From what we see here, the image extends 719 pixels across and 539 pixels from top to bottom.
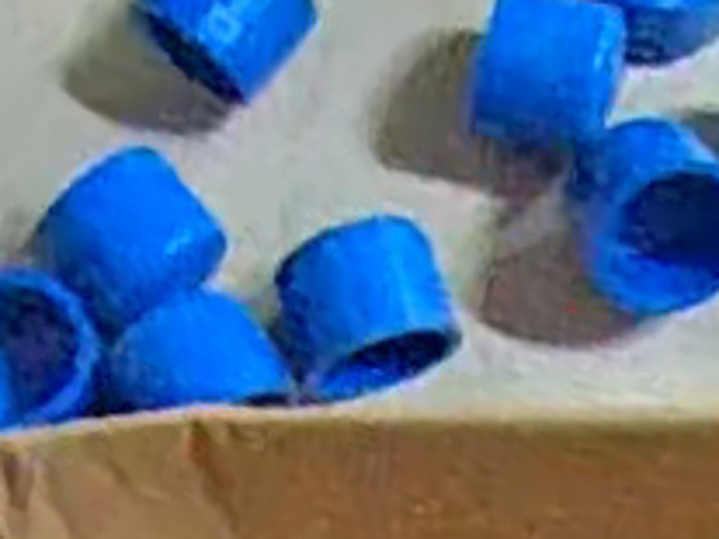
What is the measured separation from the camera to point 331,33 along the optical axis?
0.538 m

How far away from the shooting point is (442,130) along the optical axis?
0.534 meters

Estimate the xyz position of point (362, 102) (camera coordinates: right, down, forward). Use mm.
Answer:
(1, -42, 534)

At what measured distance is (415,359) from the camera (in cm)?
50.1

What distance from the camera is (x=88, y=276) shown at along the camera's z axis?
19.48 inches

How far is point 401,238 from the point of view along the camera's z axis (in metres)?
0.494

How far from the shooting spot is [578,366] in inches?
19.94

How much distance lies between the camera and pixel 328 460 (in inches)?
16.56

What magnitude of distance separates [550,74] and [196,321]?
10.1 cm

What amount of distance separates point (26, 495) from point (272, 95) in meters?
0.163

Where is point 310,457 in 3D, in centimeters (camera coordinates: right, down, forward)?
(-0.9, 3.6, 41.8)

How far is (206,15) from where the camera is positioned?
0.509 meters

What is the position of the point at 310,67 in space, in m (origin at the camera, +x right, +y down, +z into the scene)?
(-0.012, -0.050, 0.536)

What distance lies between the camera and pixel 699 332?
51.0 centimetres
